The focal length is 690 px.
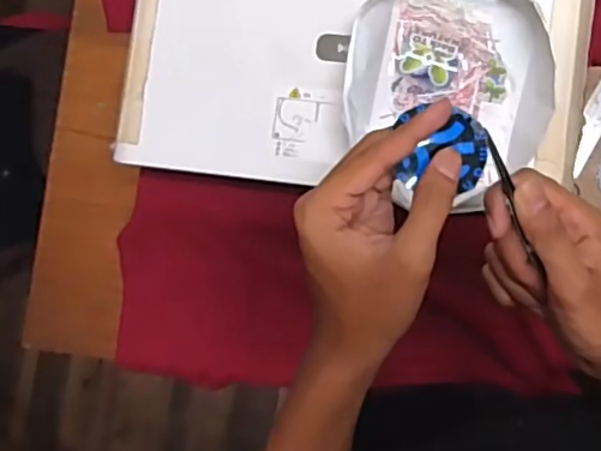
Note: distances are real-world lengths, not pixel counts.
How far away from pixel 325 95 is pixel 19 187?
0.653 metres

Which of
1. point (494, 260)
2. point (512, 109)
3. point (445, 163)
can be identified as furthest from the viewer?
point (512, 109)

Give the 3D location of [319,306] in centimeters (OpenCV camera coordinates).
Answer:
(1.1, 4.3, 38.0)

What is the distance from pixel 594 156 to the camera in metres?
0.688

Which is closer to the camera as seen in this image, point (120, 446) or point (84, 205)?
point (84, 205)

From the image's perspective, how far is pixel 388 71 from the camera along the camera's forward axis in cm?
56.4

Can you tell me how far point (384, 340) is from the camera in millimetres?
368

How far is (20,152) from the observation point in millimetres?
1076

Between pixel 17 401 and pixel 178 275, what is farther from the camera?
pixel 17 401

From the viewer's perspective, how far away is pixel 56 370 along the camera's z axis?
1717mm

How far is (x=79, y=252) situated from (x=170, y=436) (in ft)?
3.093

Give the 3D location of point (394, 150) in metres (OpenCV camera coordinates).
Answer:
(0.050, -0.040, 0.359)

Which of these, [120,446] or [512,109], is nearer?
[512,109]

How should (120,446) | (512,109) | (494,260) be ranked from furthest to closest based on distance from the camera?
(120,446), (512,109), (494,260)

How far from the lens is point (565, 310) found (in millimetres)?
366

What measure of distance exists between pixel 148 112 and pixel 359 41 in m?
0.214

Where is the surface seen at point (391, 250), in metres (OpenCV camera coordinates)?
(0.048, 0.013, 0.358)

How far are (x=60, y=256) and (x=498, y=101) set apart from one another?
53.5 cm

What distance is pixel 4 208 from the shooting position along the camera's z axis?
1.082 meters

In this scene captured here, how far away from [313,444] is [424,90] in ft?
0.985

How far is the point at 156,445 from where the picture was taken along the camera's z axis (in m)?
1.672

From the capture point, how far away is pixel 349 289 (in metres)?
0.366

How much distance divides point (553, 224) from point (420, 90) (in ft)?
0.747
